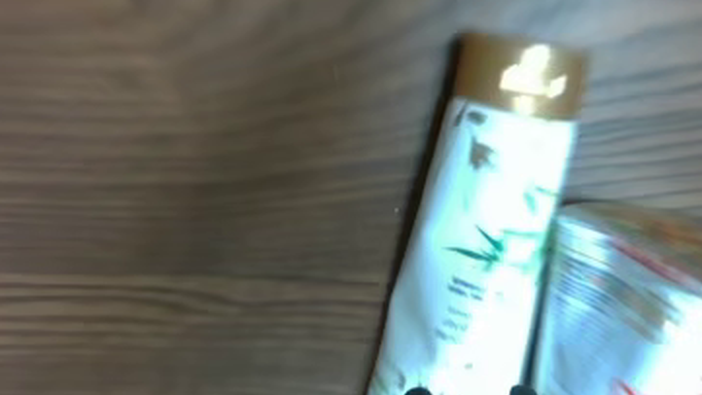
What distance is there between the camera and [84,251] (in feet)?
0.98

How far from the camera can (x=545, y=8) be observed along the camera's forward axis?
0.832 feet

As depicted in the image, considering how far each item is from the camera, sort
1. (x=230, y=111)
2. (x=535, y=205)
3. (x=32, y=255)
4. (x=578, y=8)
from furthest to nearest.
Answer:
(x=32, y=255), (x=230, y=111), (x=578, y=8), (x=535, y=205)

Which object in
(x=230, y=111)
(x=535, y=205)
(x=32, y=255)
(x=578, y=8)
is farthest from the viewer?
(x=32, y=255)

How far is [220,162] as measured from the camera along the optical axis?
28.3cm

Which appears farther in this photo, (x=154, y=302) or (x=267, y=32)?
(x=154, y=302)

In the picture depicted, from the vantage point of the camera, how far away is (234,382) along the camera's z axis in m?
0.30

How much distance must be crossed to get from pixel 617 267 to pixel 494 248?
4.6 cm

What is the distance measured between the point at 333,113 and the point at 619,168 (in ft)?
0.41

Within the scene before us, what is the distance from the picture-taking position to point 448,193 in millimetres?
237

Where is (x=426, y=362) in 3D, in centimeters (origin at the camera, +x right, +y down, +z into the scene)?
(3.2, 6.8, 25.8)

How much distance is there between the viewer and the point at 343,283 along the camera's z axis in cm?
28.6

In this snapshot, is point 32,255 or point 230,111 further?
point 32,255

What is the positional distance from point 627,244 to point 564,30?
9.9 cm

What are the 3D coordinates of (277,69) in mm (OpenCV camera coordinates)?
(-29, -54, 273)

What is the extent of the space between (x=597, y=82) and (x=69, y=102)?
8.77 inches

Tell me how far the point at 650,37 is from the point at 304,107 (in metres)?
0.15

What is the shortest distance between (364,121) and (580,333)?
124mm

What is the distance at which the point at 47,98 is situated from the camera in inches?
11.31

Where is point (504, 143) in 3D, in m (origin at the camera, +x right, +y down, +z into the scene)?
(0.055, -0.019, 0.221)

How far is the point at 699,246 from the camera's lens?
0.23m

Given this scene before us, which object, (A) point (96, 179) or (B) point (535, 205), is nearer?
(B) point (535, 205)

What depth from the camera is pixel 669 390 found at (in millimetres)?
189
